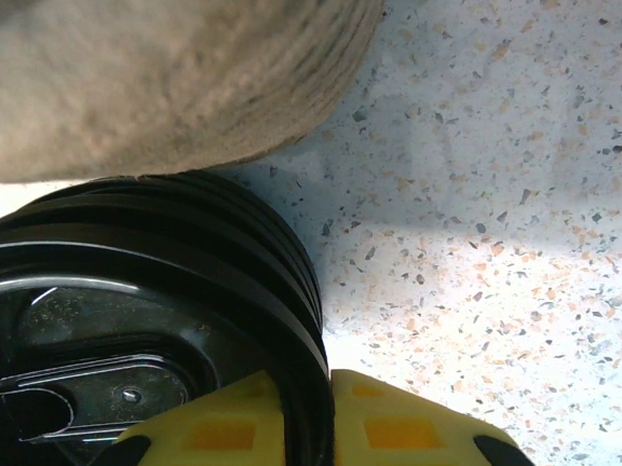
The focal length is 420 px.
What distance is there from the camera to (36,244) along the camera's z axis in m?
0.07

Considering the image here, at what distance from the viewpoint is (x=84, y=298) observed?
3.39 inches

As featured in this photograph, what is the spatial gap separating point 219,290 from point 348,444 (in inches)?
1.18

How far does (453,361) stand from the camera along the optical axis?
0.14m

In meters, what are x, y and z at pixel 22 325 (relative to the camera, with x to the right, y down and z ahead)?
(-0.062, 0.020, 0.088)

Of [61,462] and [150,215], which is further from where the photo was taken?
[61,462]

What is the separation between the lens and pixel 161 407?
0.10 metres

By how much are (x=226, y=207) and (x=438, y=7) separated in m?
0.08

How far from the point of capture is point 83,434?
10.0 cm

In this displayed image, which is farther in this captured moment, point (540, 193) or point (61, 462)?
point (540, 193)

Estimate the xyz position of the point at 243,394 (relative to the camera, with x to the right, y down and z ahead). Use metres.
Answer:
(-0.012, 0.030, 0.077)

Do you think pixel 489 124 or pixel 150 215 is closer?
pixel 150 215

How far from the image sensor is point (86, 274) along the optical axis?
6.5 centimetres

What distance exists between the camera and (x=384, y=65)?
0.409 ft

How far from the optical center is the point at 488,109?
12.4 cm

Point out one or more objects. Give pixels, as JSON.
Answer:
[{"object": "top black lid", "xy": [118, 295]}]

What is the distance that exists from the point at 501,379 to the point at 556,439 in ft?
0.10

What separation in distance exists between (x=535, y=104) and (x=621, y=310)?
7.0cm
